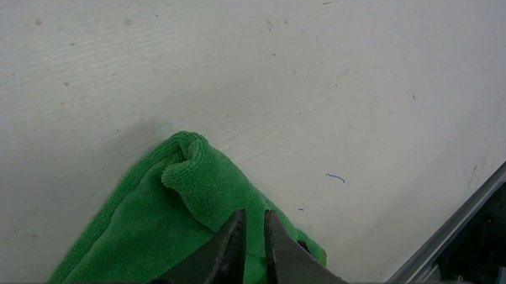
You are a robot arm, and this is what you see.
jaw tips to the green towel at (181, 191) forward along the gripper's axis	1.1 inches.
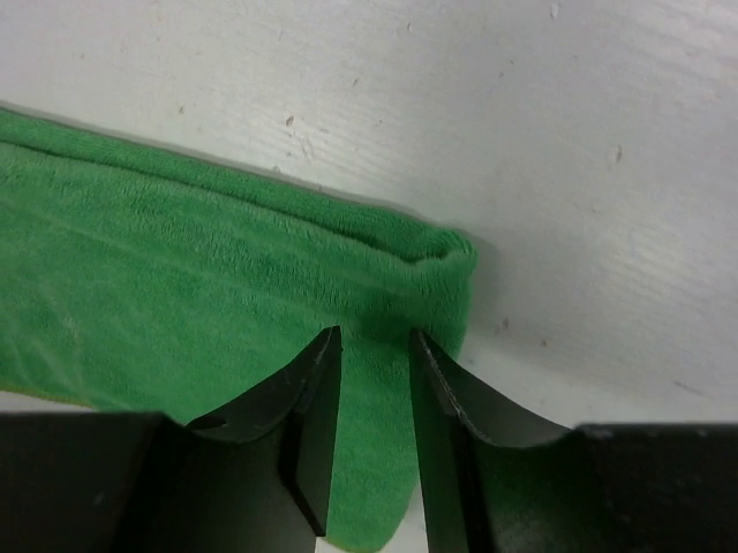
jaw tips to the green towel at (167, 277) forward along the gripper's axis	1.5 inches.
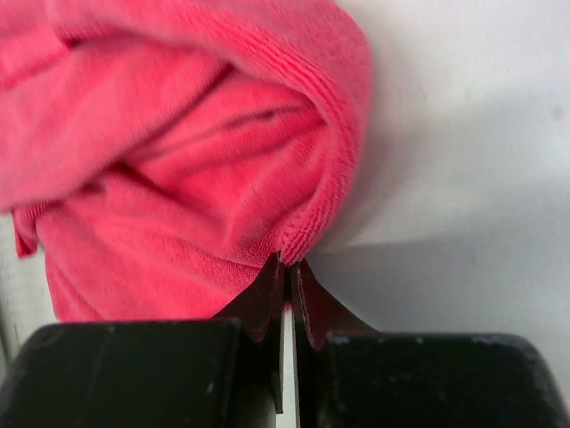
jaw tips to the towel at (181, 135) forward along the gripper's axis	1.5 inches.
